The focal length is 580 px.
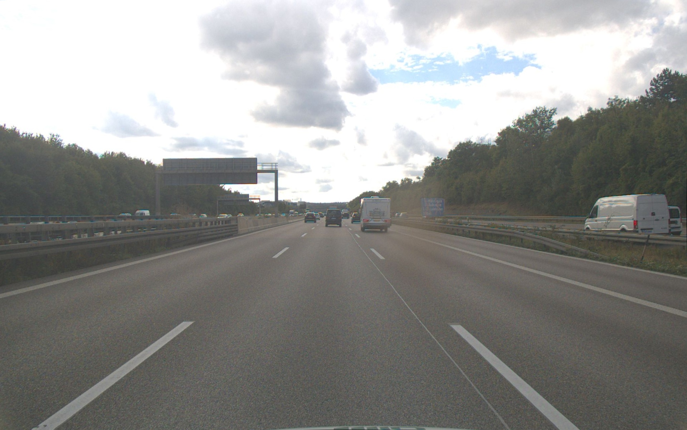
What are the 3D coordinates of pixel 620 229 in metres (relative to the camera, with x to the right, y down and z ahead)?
(15.18, 0.96, 32.33)

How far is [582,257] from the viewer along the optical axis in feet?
69.1

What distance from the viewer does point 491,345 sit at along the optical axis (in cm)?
683

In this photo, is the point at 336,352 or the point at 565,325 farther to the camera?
the point at 565,325

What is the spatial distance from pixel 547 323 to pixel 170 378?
5.41 metres

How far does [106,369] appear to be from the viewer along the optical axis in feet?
18.5

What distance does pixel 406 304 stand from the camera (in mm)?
9956

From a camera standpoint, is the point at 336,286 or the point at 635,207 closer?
the point at 336,286

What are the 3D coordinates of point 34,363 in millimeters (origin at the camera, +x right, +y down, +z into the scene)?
(-3171, 1457, 5818)

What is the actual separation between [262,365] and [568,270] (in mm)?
12513

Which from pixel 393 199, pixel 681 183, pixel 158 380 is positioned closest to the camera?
pixel 158 380

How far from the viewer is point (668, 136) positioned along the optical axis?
61200 millimetres

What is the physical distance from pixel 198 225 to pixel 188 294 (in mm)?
20202

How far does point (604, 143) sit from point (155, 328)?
2786 inches

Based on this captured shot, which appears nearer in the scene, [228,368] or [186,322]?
[228,368]

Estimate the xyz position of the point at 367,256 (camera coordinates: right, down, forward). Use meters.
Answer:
(0.67, 1.53, 20.93)

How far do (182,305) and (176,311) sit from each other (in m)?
0.44

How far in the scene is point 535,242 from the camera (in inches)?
1094

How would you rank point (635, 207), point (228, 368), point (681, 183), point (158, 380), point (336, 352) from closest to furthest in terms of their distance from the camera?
point (158, 380) → point (228, 368) → point (336, 352) → point (635, 207) → point (681, 183)

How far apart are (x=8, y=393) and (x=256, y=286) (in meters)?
7.04

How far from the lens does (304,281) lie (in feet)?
42.8

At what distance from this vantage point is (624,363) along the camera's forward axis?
19.9ft

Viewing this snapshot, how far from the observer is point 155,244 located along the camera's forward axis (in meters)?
24.2
